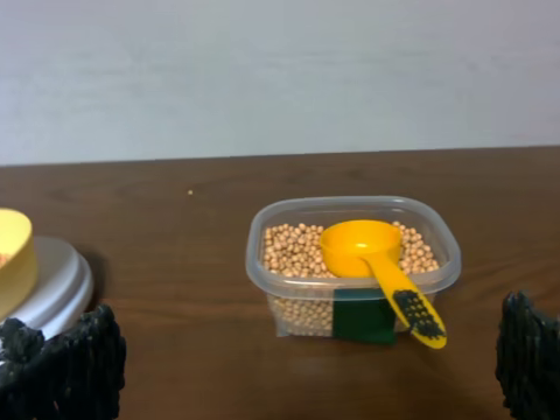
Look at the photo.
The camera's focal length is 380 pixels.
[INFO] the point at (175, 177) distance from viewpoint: 57.6 cm
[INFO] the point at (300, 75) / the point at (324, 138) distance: 10.7 cm
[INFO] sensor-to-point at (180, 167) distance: 60.4 cm
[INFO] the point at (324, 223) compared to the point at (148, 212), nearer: The point at (324, 223)
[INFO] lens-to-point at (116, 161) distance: 63.6 cm
